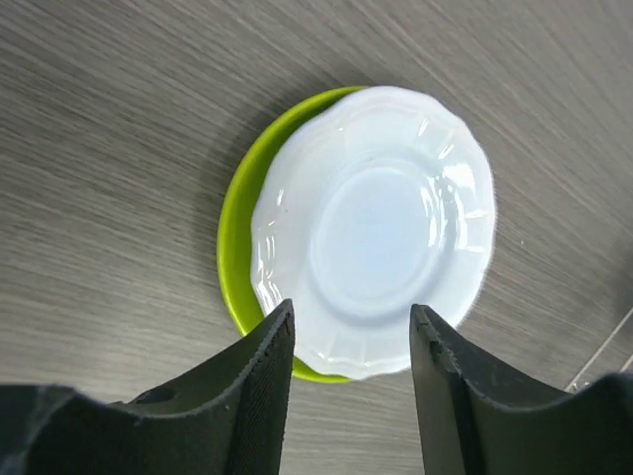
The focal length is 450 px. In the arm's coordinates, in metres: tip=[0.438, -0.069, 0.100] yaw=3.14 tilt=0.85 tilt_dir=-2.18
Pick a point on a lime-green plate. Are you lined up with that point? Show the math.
Lime-green plate: pixel (242, 195)
Going straight down, the gripper lands at: (281, 272)
Gap right in the image ≈ -0.014 m
Gap up in the image ≈ 0.035 m
Image right, in the arm's axes = (cos(yaw), sin(yaw)) = (cos(3.14), sin(3.14)) = (-1.000, 0.002)
Image up, in the arm's axes = (-sin(yaw), cos(yaw)) = (-0.002, -1.000)
Move = gap right × image right + gap up × image up = -0.014 × (-1.000, 0.002) + 0.035 × (-0.002, -1.000) = (0.014, -0.035) m
Goal = tip + move = (0.438, -0.069) + (0.014, -0.035) = (0.452, -0.104) m
Length of the move = √(0.014² + (-0.035)²) = 0.038 m
Lined up (within 0.02 m)? 0.038 ≥ 0.02, so no
